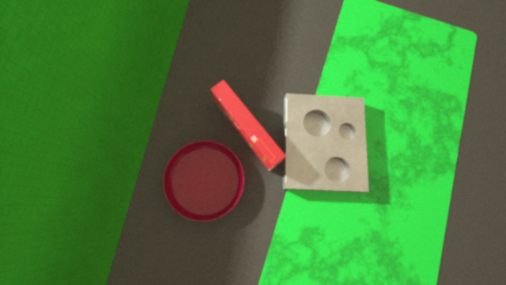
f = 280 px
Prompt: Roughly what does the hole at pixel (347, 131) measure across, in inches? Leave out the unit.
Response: 1.3

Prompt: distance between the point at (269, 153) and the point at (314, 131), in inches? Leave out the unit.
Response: 5.0

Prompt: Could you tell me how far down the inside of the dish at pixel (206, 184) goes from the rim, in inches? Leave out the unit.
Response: 0.9

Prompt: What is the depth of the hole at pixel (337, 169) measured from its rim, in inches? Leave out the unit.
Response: 0.8

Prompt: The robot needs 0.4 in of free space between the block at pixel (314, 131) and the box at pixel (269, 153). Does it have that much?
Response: no

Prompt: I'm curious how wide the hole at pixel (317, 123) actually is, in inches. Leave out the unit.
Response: 2.1

